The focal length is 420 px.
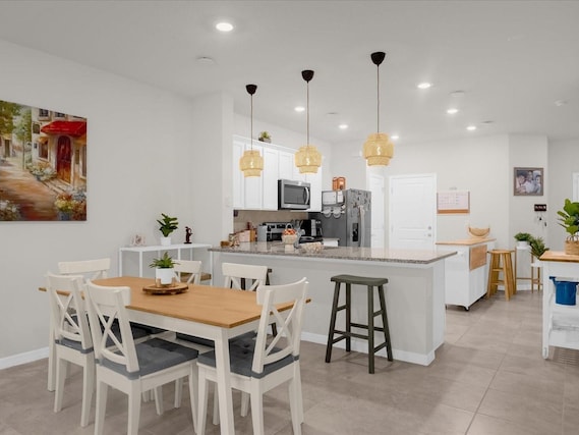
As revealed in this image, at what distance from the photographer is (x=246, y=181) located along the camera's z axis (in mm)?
5369

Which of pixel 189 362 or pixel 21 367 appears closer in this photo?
pixel 189 362

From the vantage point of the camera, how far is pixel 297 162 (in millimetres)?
4141

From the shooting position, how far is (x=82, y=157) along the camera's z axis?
390 centimetres

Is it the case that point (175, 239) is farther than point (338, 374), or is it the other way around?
point (175, 239)

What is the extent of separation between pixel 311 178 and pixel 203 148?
90.0 inches

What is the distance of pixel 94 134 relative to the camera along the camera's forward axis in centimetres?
402

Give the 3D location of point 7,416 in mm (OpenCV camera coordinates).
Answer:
(-1742, 1226, 2561)

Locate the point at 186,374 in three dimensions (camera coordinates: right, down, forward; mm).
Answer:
(-585, 890, 2386)

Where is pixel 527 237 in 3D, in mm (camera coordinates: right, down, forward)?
(3909, 334, 7072)

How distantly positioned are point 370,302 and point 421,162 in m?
5.10

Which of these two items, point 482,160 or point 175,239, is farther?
point 482,160

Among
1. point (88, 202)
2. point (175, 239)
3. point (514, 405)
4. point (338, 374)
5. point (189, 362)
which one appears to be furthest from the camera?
point (175, 239)

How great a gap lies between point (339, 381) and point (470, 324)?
243cm

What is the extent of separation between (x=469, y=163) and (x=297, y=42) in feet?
16.6

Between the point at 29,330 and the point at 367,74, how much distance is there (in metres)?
3.91

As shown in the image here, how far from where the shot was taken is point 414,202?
797 cm

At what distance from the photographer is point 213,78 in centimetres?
435

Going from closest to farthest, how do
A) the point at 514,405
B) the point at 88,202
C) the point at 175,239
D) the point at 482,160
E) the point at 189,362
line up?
the point at 189,362
the point at 514,405
the point at 88,202
the point at 175,239
the point at 482,160

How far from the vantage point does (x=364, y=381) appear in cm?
318

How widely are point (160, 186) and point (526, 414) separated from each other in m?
3.85

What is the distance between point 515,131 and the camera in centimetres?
706

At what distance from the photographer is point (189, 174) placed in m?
5.01
